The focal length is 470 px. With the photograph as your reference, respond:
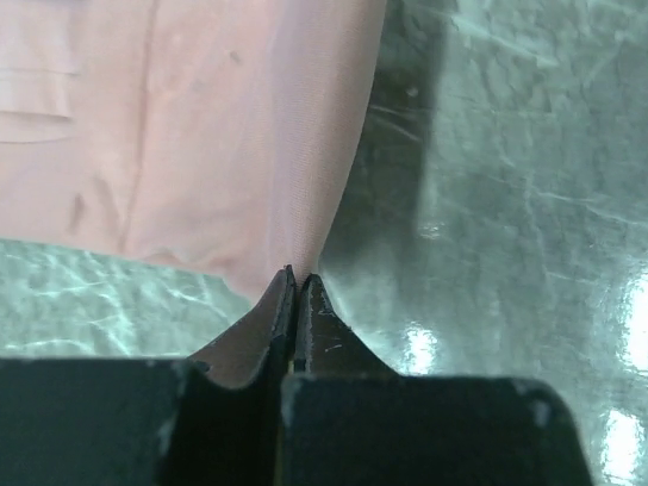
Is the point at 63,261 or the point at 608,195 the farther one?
the point at 63,261

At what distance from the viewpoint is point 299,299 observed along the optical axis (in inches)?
4.78

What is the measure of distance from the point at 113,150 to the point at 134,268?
71 mm

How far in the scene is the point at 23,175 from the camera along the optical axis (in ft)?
0.98

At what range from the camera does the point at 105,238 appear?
0.28m

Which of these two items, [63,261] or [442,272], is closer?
[442,272]

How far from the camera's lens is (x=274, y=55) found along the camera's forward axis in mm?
215

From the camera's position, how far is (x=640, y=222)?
18.6 centimetres

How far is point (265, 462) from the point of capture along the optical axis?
2.53 inches

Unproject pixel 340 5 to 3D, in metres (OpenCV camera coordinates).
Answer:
(0.007, -0.103, 0.198)

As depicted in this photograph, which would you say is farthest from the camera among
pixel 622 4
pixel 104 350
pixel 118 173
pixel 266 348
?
pixel 104 350

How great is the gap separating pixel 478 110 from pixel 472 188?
3.5 centimetres

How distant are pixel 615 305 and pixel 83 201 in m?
0.28

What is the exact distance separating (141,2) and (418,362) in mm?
232

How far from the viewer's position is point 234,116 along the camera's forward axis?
0.23 metres

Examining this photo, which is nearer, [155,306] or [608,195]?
[608,195]

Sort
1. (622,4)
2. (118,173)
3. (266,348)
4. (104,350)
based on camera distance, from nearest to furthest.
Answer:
(266,348) → (622,4) → (118,173) → (104,350)

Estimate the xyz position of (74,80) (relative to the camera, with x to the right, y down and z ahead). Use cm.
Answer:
(-14.3, -9.3, 26.1)

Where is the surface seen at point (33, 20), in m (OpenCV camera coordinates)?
(-0.171, -0.131, 0.266)

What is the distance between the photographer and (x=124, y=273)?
28.5 cm

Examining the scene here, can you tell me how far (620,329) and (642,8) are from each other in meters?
0.13

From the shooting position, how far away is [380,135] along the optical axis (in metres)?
0.22

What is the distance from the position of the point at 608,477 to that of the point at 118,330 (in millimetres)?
268
